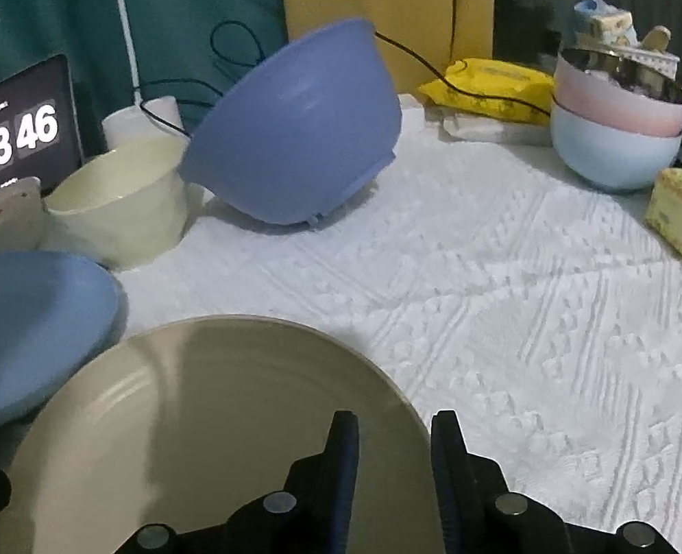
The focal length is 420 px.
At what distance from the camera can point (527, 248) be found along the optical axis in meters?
0.252

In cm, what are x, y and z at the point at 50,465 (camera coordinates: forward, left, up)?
(14.9, 14.0, -8.2)

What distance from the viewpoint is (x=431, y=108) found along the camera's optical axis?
0.424m

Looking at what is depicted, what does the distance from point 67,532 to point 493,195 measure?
0.346 m

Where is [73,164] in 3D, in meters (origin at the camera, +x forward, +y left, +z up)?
(0.410, 0.314, 0.135)

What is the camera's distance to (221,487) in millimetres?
155

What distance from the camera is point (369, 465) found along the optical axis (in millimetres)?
145

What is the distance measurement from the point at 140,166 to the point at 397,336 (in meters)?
0.264

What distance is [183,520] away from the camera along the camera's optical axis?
0.474ft

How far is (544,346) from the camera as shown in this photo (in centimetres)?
19.0

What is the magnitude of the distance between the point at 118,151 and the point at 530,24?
0.678m

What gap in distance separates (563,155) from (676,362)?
8.04 inches

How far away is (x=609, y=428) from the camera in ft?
0.488

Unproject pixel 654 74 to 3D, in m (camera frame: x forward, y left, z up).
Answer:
(0.257, -0.257, 0.183)

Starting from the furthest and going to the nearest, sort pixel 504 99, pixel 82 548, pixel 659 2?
pixel 659 2 > pixel 504 99 > pixel 82 548

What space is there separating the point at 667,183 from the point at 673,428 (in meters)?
0.177

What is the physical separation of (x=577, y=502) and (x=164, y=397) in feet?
0.625

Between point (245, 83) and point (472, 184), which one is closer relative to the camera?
point (245, 83)

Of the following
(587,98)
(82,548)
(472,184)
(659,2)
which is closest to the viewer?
(82,548)

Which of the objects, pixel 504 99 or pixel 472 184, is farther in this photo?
pixel 504 99

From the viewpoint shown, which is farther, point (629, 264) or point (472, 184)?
point (472, 184)

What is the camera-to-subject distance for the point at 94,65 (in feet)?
1.391

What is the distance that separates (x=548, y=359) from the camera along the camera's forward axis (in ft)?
0.605
